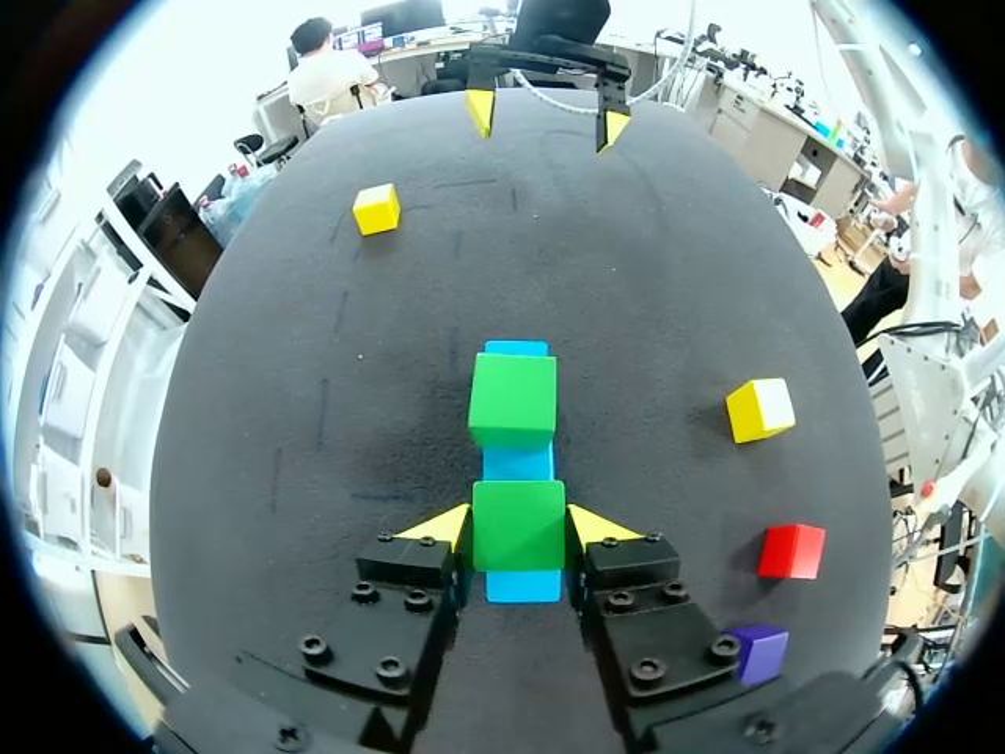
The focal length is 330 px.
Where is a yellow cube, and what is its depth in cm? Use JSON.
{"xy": [759, 407], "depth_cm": 14.7}
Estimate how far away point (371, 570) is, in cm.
6.7
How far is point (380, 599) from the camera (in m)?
0.060
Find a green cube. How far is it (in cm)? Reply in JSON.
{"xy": [514, 388], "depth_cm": 11.9}
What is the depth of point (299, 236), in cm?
24.6
